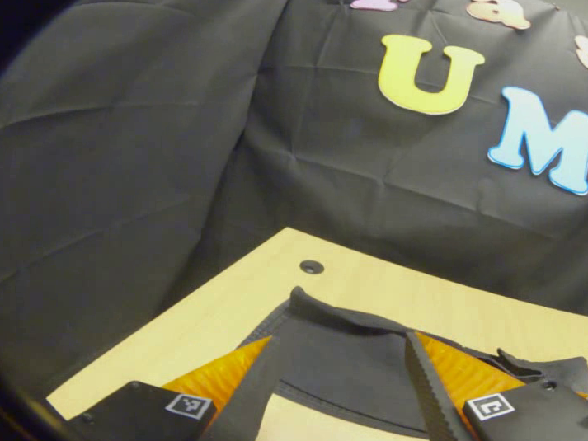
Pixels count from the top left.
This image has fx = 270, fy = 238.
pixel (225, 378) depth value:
3.7 in
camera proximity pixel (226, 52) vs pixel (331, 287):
pixel (331, 287)
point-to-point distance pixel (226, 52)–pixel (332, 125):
22.2 in
